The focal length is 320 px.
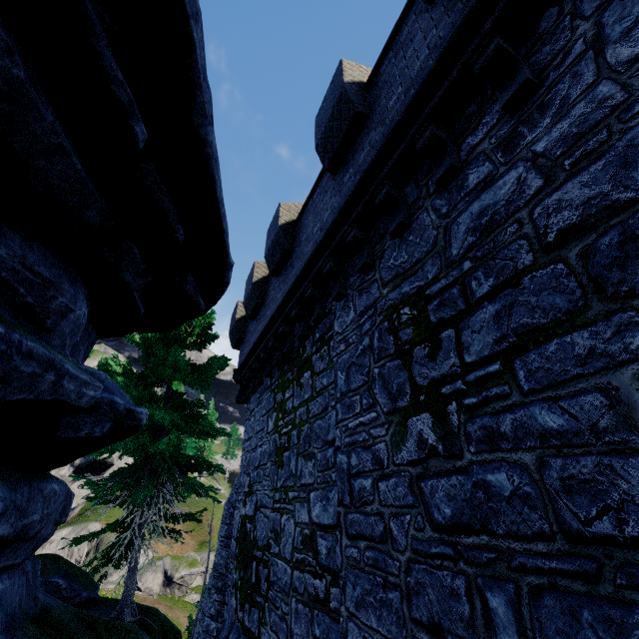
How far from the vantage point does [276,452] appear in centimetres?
832

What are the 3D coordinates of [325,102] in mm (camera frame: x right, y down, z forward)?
(140, -4691, 6902)

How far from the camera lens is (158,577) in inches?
1258

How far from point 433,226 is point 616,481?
3.22 metres

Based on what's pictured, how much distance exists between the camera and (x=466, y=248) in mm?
3652

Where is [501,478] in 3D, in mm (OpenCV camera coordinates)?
(1558, 1362, 2732)

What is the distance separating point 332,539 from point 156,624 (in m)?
9.86

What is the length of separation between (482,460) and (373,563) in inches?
87.0

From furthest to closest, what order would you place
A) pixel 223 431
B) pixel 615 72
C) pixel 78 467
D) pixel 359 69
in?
pixel 78 467 → pixel 223 431 → pixel 359 69 → pixel 615 72

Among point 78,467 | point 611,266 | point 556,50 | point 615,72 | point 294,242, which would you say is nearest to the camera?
point 611,266

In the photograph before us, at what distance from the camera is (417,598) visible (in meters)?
3.27

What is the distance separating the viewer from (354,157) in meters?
6.09

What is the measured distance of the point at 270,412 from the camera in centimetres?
959

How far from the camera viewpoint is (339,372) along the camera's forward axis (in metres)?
5.92

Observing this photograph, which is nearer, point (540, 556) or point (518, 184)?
point (540, 556)

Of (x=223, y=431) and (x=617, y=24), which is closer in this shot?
(x=617, y=24)

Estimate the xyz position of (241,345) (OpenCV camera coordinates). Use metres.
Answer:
(-3.47, 1.17, 14.16)

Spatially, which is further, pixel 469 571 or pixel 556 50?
pixel 556 50

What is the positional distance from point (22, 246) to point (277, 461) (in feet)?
23.2

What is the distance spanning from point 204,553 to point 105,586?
13.2m

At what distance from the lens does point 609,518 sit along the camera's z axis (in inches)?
80.4

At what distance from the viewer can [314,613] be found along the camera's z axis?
5.03m

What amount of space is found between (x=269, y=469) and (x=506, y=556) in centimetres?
697
